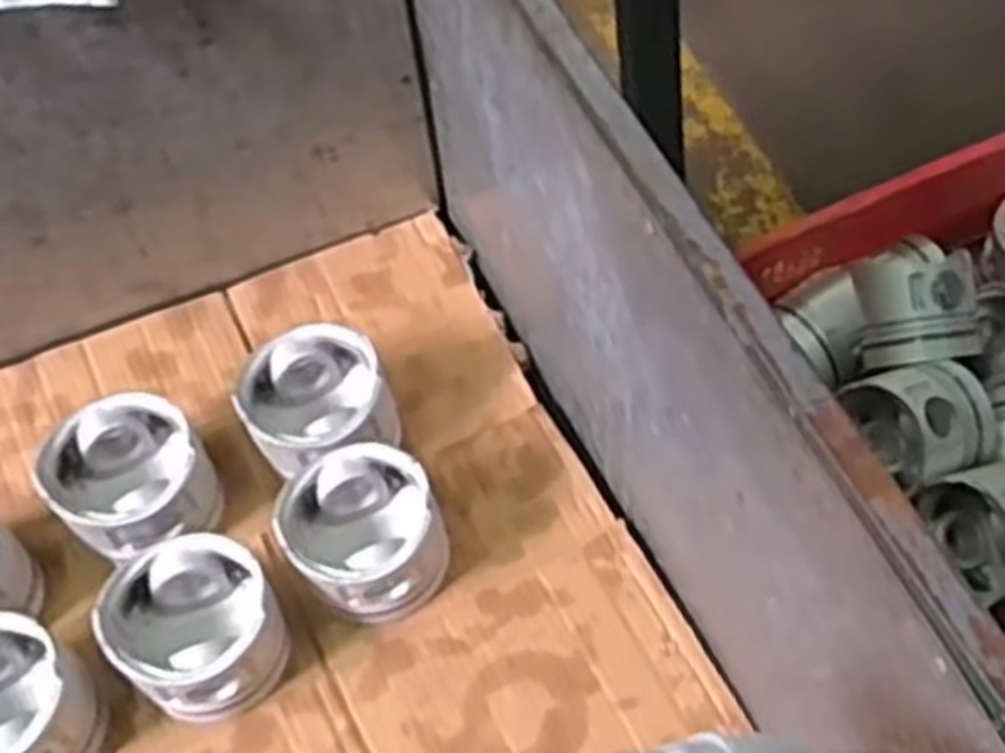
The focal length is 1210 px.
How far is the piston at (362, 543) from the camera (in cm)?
86.3
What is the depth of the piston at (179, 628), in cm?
81.6
